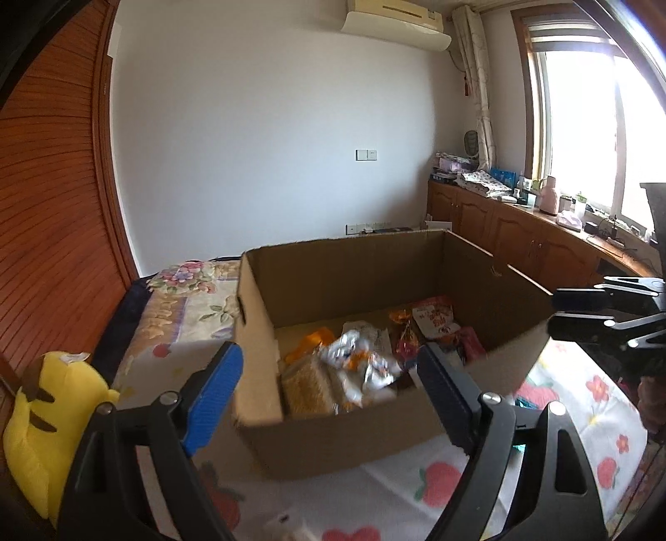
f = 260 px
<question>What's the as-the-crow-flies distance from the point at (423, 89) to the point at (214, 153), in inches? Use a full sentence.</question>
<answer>Measured in 3D, the distance from the point at (423, 89) to the point at (214, 153) is 67.0 in.</answer>
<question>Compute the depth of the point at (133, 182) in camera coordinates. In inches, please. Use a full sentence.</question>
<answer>Seen from the camera, the point at (133, 182) lies at a depth of 54.6 in.</answer>
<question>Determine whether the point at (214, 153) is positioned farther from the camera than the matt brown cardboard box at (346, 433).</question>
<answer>Yes</answer>
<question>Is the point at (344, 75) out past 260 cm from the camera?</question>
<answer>No</answer>
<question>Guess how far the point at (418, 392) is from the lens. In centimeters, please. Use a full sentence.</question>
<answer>The range from the camera to the point at (418, 392) is 12.5 cm.</answer>
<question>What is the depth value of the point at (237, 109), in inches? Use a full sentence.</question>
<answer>The distance from the camera to the point at (237, 109) is 54.7 in.</answer>
